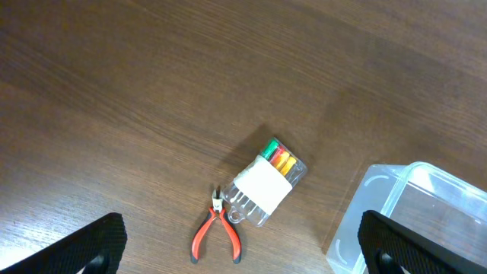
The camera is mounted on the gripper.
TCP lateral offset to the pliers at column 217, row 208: Left 3.9 cm
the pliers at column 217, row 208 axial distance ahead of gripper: 20.1 cm
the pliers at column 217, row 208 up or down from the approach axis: Down
